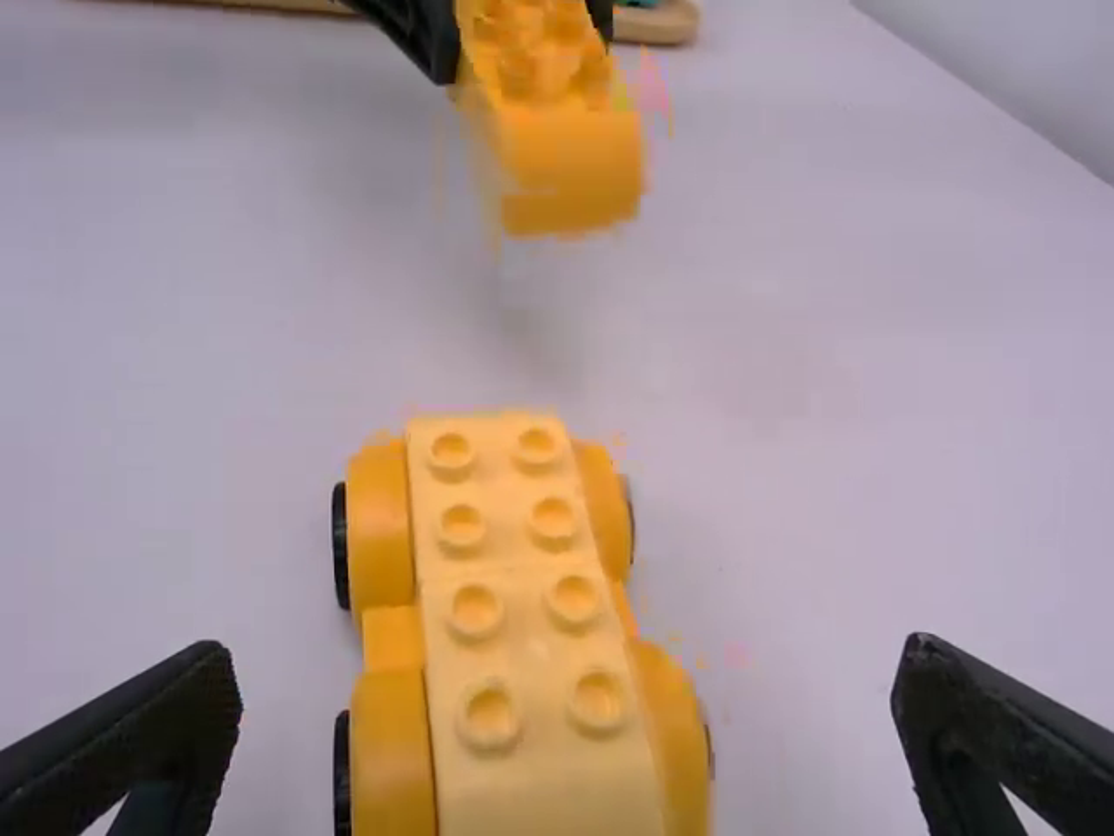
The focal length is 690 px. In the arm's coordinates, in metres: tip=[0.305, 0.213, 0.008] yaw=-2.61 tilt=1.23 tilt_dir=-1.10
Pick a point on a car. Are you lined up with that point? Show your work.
Car: pixel (505, 612)
Spot straight below the gripper: (555, 699)
Offset right in the picture ≈ -0.009 m
Offset up in the picture ≈ 0.013 m
Picture right, in the arm's axes = (cos(yaw), sin(yaw)) = (cos(-2.61), sin(-2.61)) = (-0.862, -0.507)
Picture up, in the arm's axes = (-sin(yaw), cos(yaw)) = (0.507, -0.862)
Move = offset right × picture right + offset up × picture up = -0.009 × (-0.862, -0.507) + 0.013 × (0.507, -0.862) = (0.014, -0.007) m
Target = tip + move = (0.305, 0.213) + (0.014, -0.007) = (0.319, 0.206) m
Length of the move = √(0.014² + (-0.007)²) = 0.016 m
Lined up (within 0.02 m)? 0.016 < 0.02, so yes
